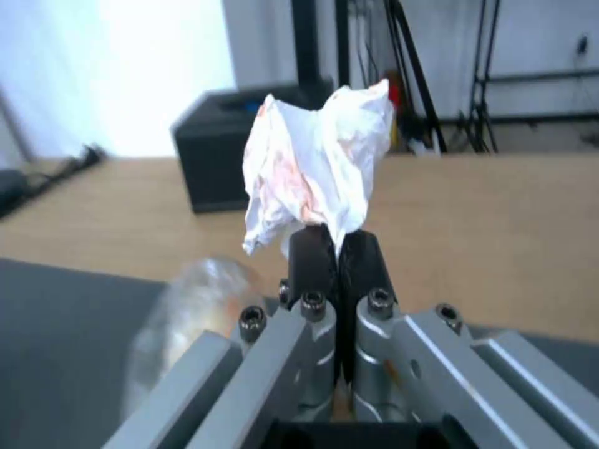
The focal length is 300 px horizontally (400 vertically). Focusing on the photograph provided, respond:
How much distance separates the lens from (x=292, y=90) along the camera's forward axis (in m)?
0.43

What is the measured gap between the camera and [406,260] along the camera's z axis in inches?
12.16

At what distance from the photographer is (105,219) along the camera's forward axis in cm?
44.9

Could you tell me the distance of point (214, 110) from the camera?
1.351 feet

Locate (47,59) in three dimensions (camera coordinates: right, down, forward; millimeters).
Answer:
(-485, -238, 577)

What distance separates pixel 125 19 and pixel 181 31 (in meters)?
0.10

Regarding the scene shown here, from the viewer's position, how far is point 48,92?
0.61 metres

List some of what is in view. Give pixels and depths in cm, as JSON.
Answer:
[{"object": "crumpled white tissue", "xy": [318, 164], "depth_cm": 13.0}]

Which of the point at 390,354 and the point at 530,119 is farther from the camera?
the point at 530,119

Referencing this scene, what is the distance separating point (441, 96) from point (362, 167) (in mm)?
2617

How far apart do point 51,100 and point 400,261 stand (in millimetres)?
717

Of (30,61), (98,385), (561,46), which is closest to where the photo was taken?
(98,385)

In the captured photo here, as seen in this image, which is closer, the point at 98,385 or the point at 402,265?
the point at 98,385

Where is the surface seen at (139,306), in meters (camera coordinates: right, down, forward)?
(-0.163, 0.061, 0.306)

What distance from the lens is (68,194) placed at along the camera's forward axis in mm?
526

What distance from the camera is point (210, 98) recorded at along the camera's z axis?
0.46 metres

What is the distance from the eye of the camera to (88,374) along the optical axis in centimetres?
25.8

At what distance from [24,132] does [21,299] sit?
0.49 metres
